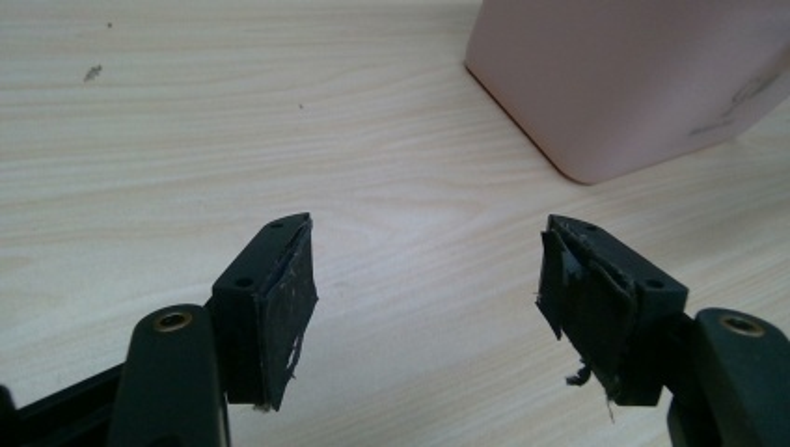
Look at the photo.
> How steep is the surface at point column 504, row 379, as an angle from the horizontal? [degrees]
0
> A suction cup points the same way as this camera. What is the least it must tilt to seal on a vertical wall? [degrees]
52
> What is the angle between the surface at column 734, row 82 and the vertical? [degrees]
0
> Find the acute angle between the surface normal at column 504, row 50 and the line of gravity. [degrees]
89
